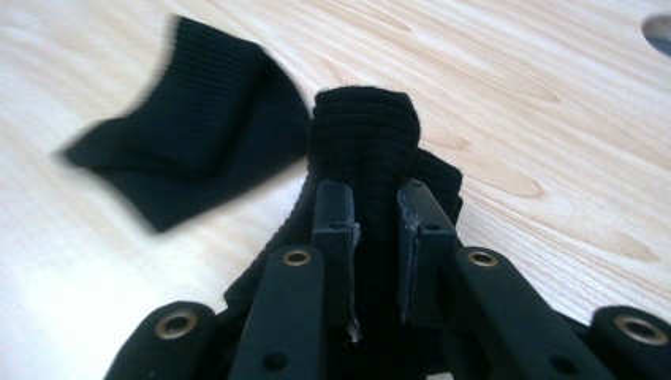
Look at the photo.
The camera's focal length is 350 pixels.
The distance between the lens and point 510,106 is 193 millimetres.
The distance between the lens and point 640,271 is 147 millimetres.
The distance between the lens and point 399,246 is 88 millimetres.
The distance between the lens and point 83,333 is 135 millimetres.
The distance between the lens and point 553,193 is 166 millimetres.
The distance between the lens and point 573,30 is 226 millimetres.
